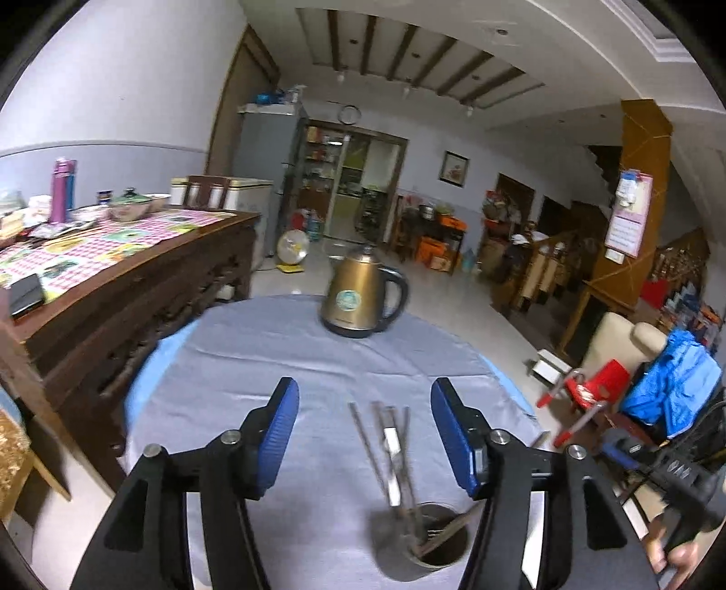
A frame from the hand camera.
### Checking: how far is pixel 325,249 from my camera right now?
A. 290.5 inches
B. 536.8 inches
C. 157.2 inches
C.

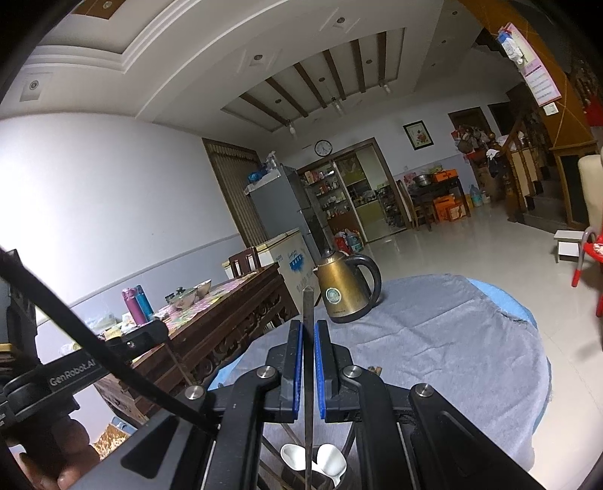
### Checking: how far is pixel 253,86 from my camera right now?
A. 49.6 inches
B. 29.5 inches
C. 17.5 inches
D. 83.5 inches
D.

